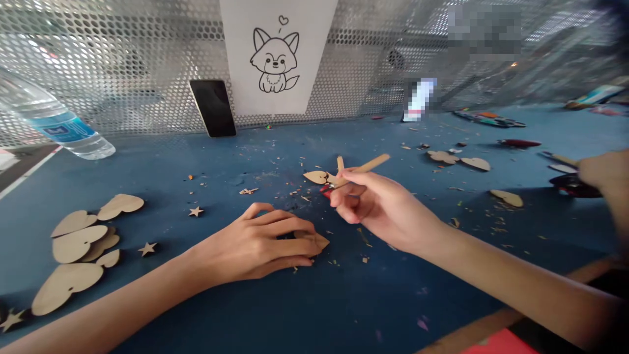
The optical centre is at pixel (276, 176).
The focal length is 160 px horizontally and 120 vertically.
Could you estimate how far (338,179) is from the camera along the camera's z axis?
0.665 ft

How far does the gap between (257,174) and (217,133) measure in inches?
8.13

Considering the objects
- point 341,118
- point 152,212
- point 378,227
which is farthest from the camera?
point 341,118

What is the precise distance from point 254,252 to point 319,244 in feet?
0.31

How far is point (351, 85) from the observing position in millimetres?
456

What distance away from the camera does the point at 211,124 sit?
1.307 feet

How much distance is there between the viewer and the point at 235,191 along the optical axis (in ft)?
0.95

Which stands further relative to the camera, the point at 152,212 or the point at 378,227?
the point at 152,212

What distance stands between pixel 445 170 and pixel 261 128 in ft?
1.61

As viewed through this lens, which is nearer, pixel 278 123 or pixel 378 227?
pixel 378 227

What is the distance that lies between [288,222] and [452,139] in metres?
0.66

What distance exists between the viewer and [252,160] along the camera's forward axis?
362 millimetres

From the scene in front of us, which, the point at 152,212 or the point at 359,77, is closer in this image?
the point at 152,212

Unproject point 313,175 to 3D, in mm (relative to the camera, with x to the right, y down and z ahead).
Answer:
(77, -2, 327)

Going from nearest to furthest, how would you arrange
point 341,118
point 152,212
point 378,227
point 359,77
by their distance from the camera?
1. point 378,227
2. point 152,212
3. point 359,77
4. point 341,118

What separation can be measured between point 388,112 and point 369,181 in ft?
2.23

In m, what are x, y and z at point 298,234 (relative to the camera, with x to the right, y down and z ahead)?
(0.031, 0.108, 0.218)

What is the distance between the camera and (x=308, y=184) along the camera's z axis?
1.011 ft

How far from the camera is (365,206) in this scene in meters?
0.21

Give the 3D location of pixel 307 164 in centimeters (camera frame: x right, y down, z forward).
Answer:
(7.1, -3.5, 35.5)

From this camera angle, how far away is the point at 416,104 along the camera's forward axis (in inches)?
20.93

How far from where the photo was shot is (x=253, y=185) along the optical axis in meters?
0.31

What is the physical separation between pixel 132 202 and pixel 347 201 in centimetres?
32.9
